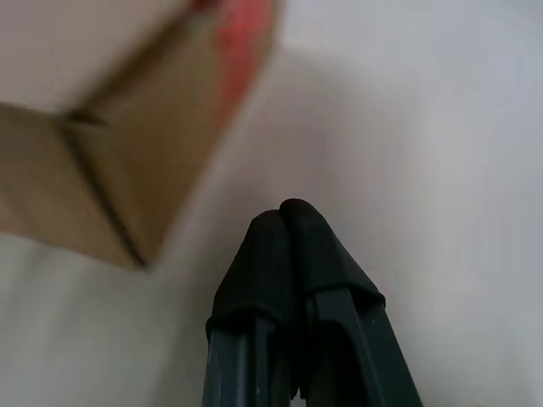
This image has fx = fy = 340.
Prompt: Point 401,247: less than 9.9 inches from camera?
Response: Yes

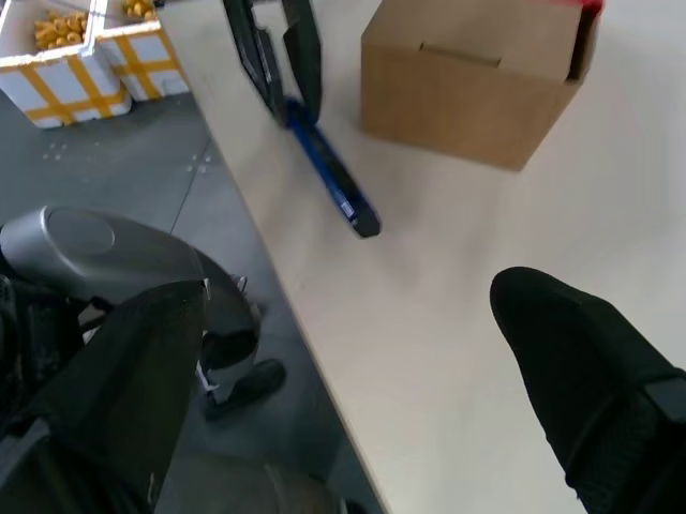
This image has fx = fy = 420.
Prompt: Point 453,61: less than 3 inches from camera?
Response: No

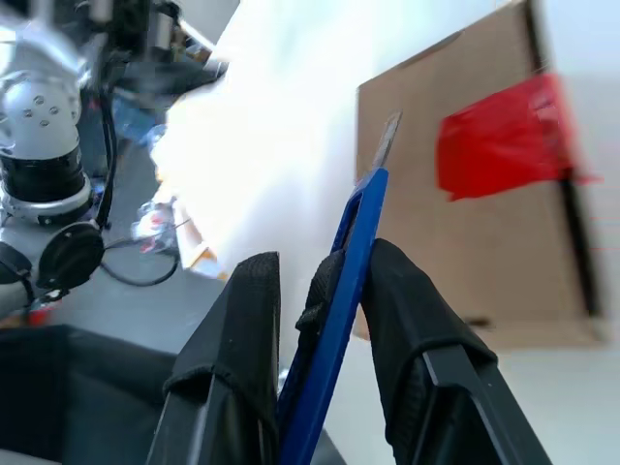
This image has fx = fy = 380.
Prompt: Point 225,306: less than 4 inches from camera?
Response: Yes

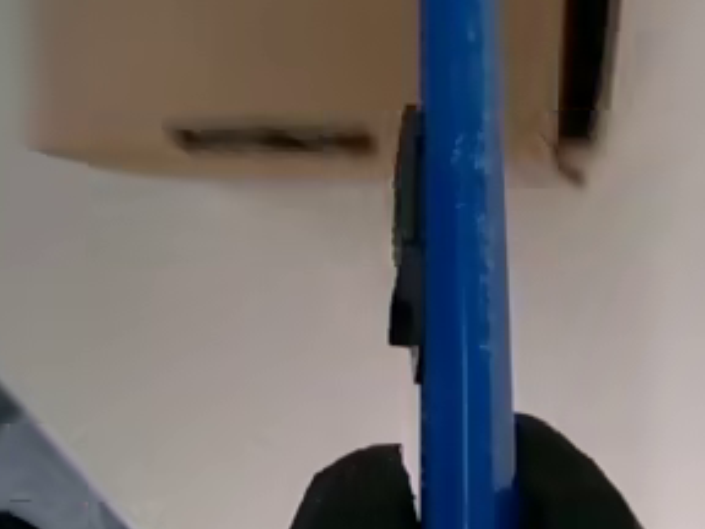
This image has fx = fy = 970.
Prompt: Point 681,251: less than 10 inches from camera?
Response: Yes

